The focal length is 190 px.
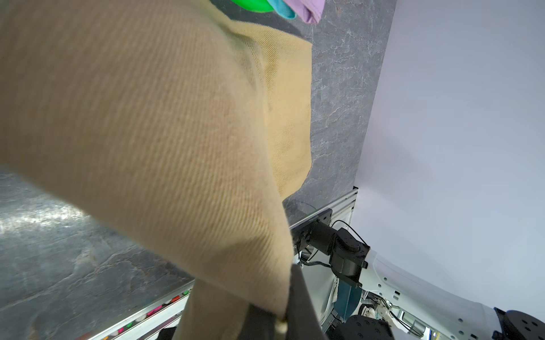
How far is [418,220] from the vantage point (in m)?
0.589

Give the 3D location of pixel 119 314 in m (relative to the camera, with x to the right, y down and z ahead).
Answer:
(-0.169, 0.151, 0.208)

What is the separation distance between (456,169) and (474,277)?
28.2 cm

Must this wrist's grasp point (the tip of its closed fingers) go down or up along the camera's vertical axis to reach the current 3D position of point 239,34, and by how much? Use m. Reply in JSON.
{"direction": "up", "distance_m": 0.192}

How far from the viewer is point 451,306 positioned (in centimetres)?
30.5

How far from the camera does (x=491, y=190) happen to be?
475 mm

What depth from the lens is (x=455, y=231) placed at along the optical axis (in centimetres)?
53.3

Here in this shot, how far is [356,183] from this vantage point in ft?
2.283

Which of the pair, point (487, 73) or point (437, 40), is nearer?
point (487, 73)

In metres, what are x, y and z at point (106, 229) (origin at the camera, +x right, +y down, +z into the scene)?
(-0.158, 0.055, 0.180)

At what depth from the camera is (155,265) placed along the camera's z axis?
0.223 meters

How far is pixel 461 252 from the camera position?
52.9cm

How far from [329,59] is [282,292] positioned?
407mm

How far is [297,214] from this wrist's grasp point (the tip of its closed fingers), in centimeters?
35.2

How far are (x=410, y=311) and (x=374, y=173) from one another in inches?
15.72

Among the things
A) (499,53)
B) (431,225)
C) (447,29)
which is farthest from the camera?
(431,225)

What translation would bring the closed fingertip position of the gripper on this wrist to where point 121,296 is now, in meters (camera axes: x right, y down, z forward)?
(-0.164, 0.081, 0.110)

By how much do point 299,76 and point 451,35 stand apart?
490 millimetres

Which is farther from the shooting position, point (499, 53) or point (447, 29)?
point (447, 29)

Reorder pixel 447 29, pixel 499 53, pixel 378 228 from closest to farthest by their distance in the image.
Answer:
pixel 499 53 < pixel 447 29 < pixel 378 228

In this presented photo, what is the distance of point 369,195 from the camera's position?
67.3cm

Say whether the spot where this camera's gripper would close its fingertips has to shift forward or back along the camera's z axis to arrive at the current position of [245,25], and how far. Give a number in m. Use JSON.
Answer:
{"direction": "forward", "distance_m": 0.124}

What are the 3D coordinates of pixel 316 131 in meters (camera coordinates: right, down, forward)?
(0.091, -0.070, 0.405)

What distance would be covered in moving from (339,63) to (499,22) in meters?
0.398

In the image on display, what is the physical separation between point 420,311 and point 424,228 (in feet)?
1.111

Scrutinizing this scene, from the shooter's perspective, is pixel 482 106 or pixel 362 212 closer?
pixel 482 106

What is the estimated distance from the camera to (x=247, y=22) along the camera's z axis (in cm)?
22.2
